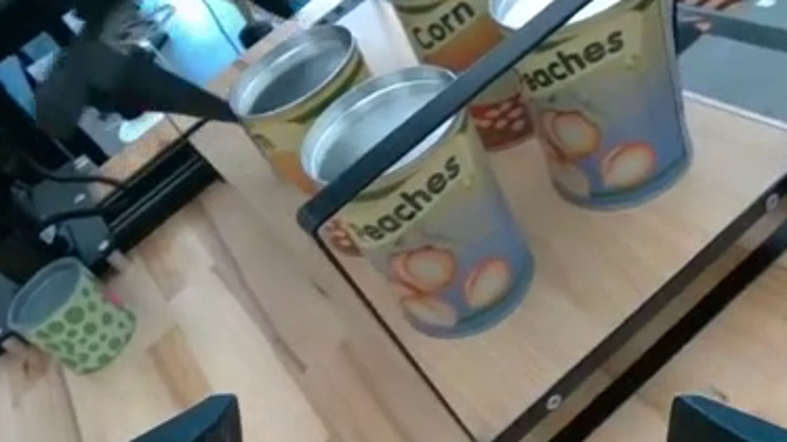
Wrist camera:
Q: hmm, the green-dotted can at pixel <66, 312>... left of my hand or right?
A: left
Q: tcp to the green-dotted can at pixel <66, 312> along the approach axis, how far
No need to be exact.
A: 334 mm
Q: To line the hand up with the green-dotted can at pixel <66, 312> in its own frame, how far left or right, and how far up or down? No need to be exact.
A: left by 236 mm / down by 112 mm
